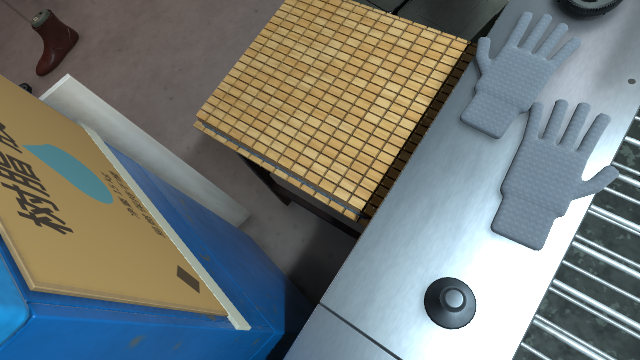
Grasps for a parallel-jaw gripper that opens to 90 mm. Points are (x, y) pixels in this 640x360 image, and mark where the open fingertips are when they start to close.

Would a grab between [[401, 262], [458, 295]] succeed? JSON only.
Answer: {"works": false, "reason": "blocked"}

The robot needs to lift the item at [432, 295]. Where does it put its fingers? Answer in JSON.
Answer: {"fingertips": [[423, 278], [477, 330]]}

